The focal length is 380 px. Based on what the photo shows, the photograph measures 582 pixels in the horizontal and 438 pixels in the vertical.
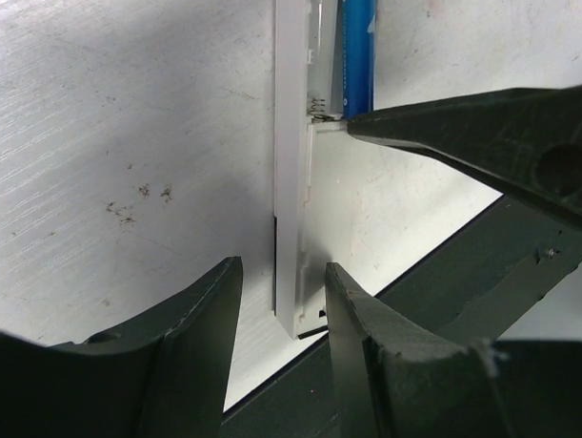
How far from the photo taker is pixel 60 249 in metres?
0.122

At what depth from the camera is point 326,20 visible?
0.120 metres

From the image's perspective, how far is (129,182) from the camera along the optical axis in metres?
0.125

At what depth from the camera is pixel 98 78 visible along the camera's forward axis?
0.110 m

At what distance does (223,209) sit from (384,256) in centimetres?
9.7

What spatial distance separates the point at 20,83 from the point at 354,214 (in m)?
0.115

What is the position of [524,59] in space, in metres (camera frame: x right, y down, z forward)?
(0.122, -0.083, 0.193)

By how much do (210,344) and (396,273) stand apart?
0.450 feet

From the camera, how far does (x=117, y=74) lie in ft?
0.367

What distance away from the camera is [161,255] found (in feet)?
0.459

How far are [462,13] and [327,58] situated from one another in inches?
3.29

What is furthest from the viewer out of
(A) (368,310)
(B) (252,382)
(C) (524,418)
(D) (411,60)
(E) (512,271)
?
(E) (512,271)

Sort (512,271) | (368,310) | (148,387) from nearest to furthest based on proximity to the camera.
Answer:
(148,387) < (368,310) < (512,271)

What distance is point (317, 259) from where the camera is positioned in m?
0.149

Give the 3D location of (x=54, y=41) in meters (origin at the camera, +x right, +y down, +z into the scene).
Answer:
(-0.064, -0.048, 0.102)

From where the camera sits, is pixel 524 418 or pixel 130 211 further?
pixel 130 211

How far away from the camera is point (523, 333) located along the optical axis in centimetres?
32.6

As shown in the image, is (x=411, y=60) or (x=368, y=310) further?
(x=411, y=60)

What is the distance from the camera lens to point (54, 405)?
0.140 feet

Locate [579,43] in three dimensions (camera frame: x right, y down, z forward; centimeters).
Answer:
(16.2, -9.9, 20.9)

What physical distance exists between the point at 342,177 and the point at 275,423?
0.500 feet

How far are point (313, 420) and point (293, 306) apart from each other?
0.374 ft
